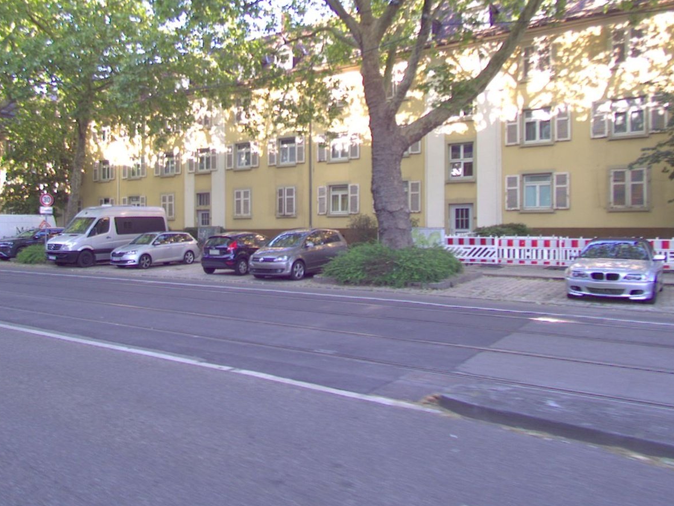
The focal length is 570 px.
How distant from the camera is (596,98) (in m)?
25.6

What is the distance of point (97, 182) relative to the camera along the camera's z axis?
42019mm

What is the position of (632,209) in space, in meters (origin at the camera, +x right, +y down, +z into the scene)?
(11.93, -1.81, 25.21)

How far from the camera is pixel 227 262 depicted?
62.0 feet

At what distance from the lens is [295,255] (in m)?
17.6

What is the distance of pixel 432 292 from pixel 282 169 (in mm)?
20395

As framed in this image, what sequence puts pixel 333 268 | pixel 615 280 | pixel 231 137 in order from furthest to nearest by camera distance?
pixel 231 137
pixel 333 268
pixel 615 280

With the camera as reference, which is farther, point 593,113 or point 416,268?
point 593,113

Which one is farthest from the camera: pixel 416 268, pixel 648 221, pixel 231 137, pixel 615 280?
pixel 231 137

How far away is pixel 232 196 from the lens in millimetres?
35429

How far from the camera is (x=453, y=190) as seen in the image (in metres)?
28.6

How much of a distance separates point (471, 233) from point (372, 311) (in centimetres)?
1683

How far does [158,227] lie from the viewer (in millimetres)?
26045

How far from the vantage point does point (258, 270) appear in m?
17.7

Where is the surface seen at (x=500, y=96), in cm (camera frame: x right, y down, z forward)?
(750, -709, 2748)

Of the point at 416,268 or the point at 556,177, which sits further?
the point at 556,177

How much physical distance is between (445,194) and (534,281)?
12147 millimetres

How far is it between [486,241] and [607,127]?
8471 millimetres

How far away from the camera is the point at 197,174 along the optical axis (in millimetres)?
36673

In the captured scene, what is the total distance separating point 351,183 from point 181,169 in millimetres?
13134

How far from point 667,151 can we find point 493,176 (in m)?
7.86

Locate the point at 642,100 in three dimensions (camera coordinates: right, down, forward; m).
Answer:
(12.40, -6.13, 25.11)
